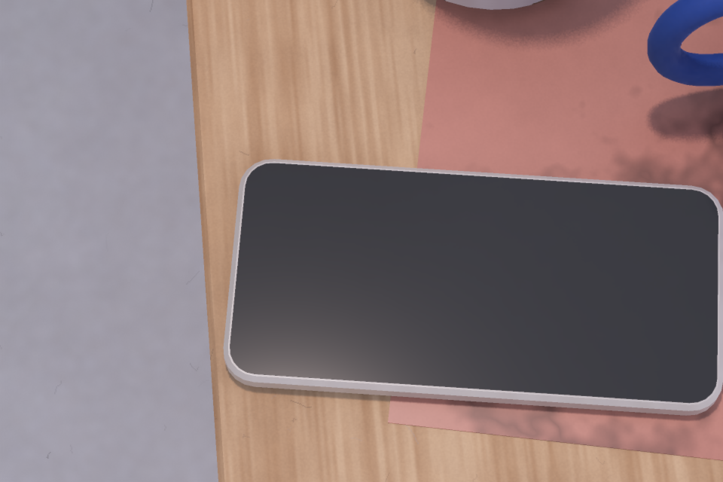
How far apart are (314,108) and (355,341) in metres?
0.082

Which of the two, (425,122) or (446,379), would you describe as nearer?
(446,379)

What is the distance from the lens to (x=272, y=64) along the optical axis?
2.091ft

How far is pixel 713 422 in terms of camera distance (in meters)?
0.595

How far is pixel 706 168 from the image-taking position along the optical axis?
0.624 meters

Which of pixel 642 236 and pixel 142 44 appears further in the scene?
pixel 142 44

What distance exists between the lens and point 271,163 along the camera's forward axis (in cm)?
61.6

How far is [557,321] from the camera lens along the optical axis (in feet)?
1.961

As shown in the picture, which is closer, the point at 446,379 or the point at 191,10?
the point at 446,379

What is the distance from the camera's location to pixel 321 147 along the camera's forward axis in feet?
2.057

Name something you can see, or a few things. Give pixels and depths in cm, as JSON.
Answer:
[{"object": "phone", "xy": [477, 287], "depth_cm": 60.2}]

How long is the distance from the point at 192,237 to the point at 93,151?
9.6 centimetres

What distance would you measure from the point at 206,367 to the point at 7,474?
0.149m

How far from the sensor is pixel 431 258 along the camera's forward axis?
605mm

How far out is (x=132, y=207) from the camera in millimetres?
1379

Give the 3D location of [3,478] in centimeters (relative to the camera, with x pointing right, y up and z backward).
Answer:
(-23.6, -15.7, -131.1)

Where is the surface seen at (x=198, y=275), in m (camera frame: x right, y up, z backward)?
(-0.112, -0.023, -1.361)

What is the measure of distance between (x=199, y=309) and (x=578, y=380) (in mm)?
781
